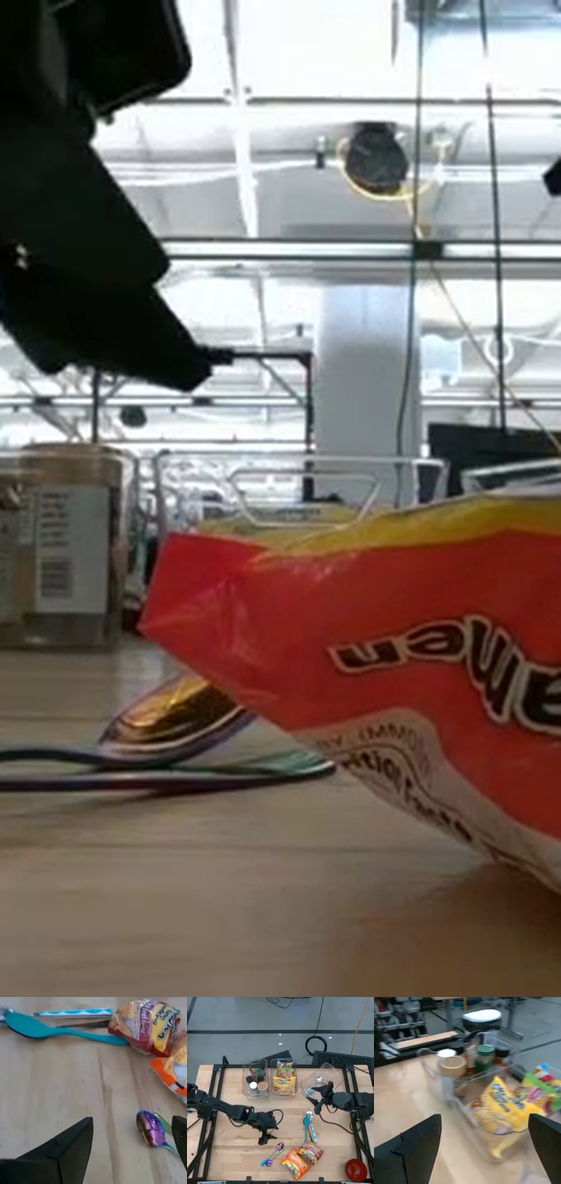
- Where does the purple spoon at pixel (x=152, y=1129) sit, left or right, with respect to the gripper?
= right
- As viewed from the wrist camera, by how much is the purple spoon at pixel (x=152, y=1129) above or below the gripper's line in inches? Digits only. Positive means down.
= 2.2
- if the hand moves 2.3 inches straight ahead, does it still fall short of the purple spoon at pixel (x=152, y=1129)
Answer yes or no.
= yes
